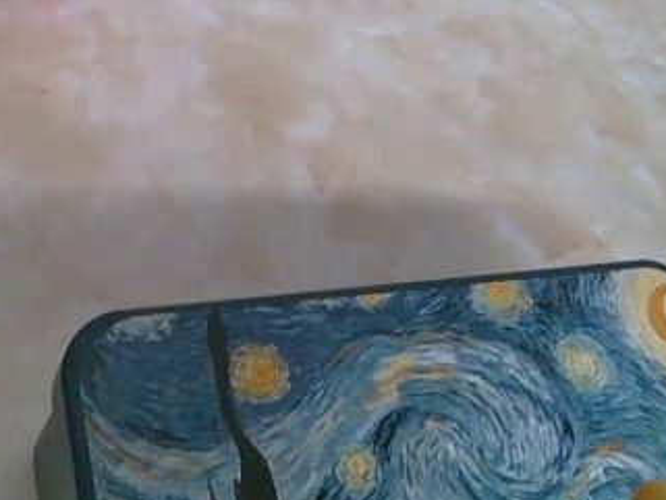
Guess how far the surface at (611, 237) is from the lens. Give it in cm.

34.9

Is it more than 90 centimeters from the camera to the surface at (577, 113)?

no

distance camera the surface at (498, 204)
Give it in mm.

331

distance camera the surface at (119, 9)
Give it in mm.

296

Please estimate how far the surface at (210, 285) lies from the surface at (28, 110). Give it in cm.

8.5

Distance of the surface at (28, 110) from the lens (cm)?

26.0

